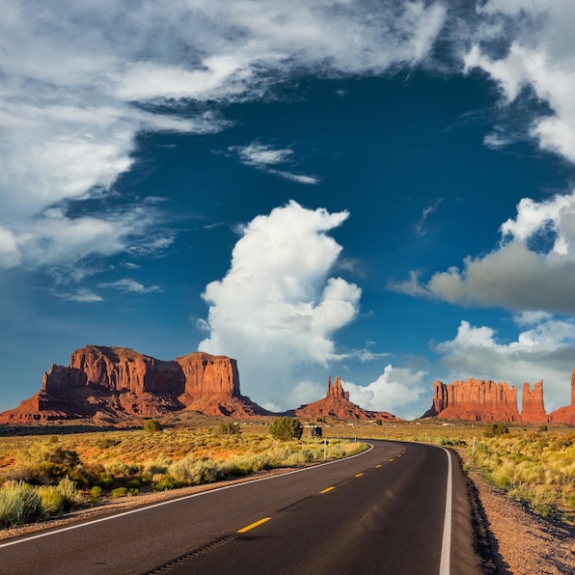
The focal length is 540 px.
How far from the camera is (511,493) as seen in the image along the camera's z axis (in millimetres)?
19232

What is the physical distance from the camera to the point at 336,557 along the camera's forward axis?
8.25m

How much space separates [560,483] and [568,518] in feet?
25.9

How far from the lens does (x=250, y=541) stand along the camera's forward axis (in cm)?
906

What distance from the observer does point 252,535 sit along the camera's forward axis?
9567mm

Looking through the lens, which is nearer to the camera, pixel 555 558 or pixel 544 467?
pixel 555 558

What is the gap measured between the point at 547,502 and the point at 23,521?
15844mm

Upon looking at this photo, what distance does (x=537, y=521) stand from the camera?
13.7 m

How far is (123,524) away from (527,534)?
27.5 feet

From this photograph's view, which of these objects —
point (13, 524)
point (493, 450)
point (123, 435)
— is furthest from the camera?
point (123, 435)

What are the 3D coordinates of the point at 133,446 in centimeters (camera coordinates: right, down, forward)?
(-1498, 1549, 5196)

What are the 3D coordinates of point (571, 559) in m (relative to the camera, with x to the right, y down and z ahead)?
(5.03, 4.82, 9.52)

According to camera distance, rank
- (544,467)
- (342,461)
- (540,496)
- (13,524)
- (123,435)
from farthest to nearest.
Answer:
(123,435) > (342,461) > (544,467) > (540,496) > (13,524)

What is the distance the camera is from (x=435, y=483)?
20.0 meters

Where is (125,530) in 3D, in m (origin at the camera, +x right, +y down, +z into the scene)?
(-3.08, 4.64, 10.18)

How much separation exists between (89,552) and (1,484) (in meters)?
11.5

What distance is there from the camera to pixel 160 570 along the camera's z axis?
7.20 metres

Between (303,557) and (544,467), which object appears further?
(544,467)

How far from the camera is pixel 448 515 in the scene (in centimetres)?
1301

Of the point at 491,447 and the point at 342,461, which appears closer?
the point at 342,461

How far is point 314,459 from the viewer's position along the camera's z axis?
108ft

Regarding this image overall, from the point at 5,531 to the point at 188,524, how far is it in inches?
144

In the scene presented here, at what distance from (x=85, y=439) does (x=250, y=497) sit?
61.5m
